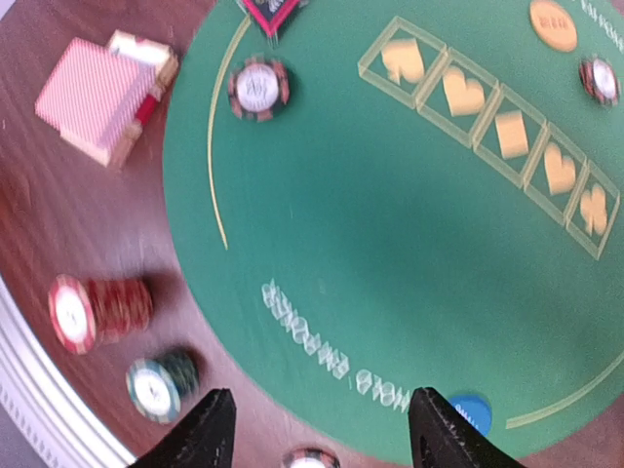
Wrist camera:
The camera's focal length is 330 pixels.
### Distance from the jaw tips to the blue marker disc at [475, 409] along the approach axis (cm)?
5.9

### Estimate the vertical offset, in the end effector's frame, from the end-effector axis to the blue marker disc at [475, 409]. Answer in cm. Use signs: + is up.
-9.9

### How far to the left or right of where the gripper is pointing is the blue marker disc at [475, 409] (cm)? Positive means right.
+10.6

